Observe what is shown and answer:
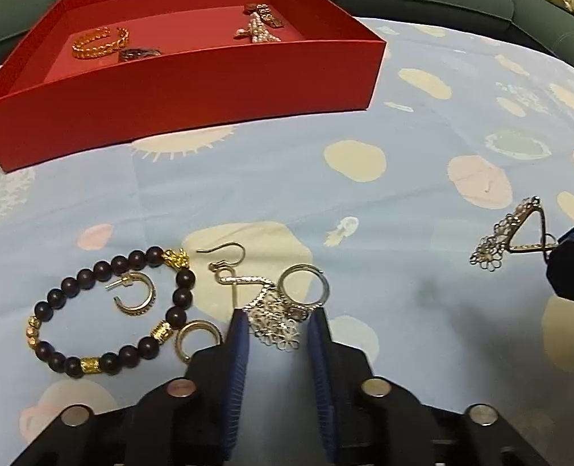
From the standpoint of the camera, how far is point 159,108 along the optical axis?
0.173 meters

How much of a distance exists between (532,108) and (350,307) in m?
0.295

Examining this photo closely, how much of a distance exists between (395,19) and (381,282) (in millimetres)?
966

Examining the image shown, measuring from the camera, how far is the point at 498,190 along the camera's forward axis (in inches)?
7.31

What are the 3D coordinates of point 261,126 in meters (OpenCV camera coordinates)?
(-0.015, -0.062, 0.197)

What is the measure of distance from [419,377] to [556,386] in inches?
2.93

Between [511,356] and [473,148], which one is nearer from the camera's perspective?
[511,356]

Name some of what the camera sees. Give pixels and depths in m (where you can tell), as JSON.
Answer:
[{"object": "gold bracelet", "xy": [102, 44]}, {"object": "dark bead bracelet", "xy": [110, 308]}, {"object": "red tray", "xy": [178, 103], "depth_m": 0.175}, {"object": "silver ring", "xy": [306, 288]}, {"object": "silver filigree earring", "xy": [275, 328], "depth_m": 0.127}]

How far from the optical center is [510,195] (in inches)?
7.25

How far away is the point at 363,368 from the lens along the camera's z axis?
89 millimetres

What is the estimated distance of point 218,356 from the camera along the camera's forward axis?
94mm

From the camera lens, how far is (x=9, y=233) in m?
0.139

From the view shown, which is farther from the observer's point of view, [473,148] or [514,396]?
[473,148]

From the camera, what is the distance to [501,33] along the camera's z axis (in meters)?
0.904

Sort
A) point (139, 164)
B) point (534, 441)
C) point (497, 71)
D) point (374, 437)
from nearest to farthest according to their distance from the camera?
point (374, 437)
point (534, 441)
point (139, 164)
point (497, 71)

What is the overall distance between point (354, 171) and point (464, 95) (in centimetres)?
16.1

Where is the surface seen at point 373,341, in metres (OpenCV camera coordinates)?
(0.033, 0.041, 0.126)

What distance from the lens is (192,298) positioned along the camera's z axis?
0.131 meters
